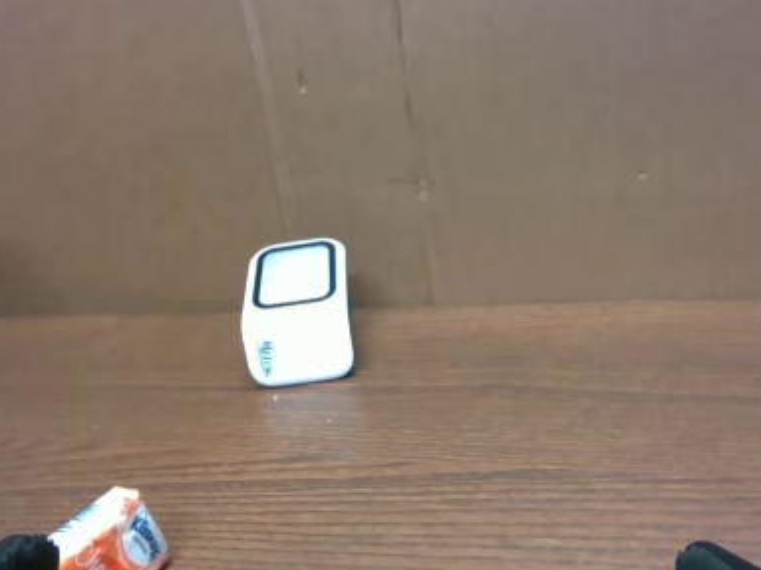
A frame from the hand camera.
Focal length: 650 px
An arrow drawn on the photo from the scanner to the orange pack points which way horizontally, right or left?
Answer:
left
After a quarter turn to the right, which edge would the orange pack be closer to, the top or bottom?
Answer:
top
